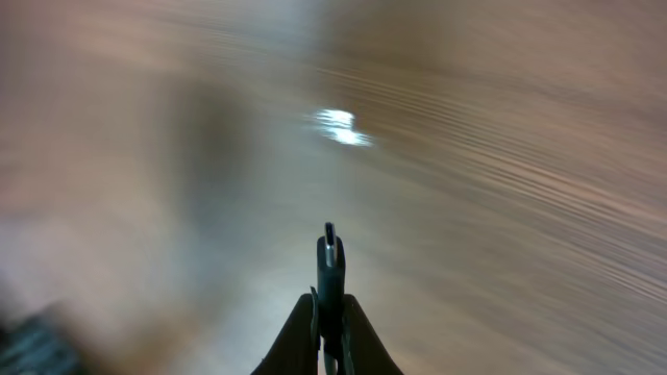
1. How far is the surface at (392, 52) from me, looking through this camera? [inches]
9.7 inches
2. Where along the depth axis is the surface at (352, 172), counting from the camera? [inches]
10.3 inches
3. Straight-line distance, the surface at (351, 119) to the surface at (295, 327)? [inches]
8.2 inches
